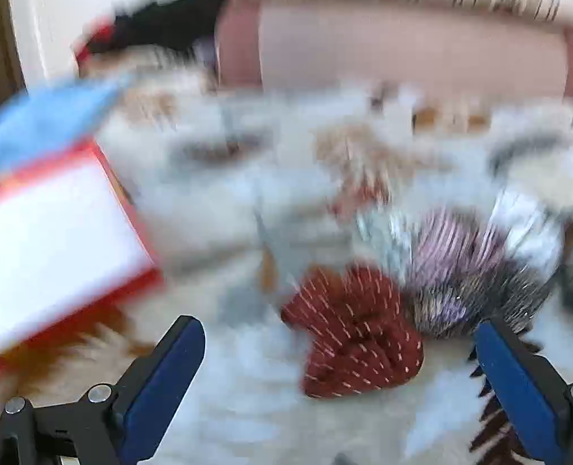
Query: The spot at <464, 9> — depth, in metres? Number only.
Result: 0.456
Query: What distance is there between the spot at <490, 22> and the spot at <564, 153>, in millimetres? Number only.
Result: 326
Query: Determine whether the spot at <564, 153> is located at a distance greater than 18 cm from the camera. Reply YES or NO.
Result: YES
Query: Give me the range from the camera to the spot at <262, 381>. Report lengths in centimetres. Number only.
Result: 19.5
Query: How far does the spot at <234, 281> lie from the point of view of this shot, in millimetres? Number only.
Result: 247
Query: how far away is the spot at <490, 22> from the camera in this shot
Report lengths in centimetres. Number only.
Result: 46.0
